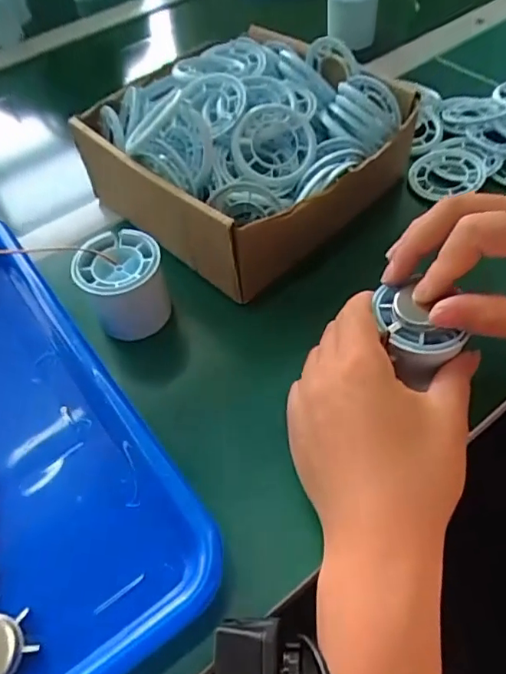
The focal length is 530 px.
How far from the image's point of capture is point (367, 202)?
0.41 m

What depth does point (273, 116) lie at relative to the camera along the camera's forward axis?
358 mm

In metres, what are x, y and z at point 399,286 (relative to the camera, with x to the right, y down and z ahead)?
(0.082, -0.028, 0.295)

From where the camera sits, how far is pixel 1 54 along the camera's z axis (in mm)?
698

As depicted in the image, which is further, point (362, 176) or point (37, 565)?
point (362, 176)

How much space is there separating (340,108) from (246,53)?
0.320ft

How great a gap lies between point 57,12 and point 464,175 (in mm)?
713

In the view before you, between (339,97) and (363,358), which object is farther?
(339,97)

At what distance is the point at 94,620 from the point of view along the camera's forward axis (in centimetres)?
25.6

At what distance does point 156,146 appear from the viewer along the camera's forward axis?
349 mm

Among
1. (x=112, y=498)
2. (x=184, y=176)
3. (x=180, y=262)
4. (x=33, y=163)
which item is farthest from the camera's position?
(x=33, y=163)

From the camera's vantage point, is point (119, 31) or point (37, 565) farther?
point (119, 31)

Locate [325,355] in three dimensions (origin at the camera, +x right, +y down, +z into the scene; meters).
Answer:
(0.039, 0.010, 0.283)

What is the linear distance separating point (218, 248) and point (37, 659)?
23.7 centimetres

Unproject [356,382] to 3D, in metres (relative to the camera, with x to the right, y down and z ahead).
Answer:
(0.048, 0.021, 0.246)

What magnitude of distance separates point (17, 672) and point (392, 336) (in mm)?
242

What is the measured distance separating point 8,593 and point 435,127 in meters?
0.46

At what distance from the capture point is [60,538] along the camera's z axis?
11.03 inches

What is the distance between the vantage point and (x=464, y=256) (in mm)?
258

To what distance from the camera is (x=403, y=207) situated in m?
0.42

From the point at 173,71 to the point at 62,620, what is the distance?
0.37 m

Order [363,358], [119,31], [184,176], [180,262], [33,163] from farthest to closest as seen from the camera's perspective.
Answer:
[33,163] > [119,31] > [180,262] > [184,176] > [363,358]

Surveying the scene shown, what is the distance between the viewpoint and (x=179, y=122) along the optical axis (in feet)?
1.16
